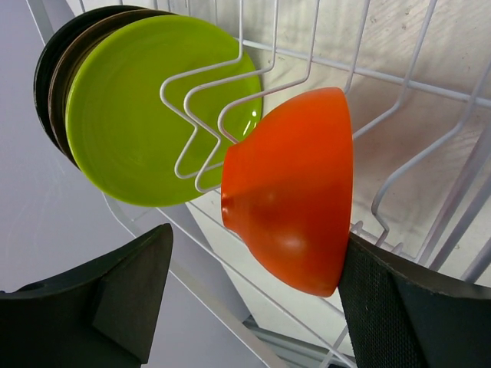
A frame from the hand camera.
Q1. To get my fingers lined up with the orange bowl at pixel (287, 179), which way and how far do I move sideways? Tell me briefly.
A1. That's 0.6 inches right.

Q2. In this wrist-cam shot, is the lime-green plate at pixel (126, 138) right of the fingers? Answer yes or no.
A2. No.

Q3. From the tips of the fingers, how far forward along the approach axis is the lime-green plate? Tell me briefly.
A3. About 3.2 inches along the axis.

